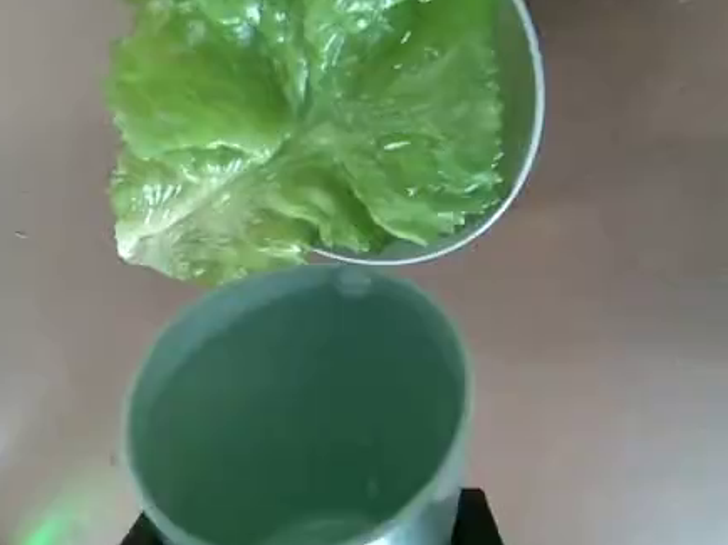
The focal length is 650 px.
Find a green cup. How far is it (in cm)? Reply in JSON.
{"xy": [299, 438], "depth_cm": 17.2}
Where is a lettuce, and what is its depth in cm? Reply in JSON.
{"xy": [291, 69], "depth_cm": 18.8}
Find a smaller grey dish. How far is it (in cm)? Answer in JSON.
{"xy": [522, 111], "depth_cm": 17.3}
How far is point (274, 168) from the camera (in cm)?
21.0
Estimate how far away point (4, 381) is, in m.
0.493
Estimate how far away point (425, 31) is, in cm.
17.0
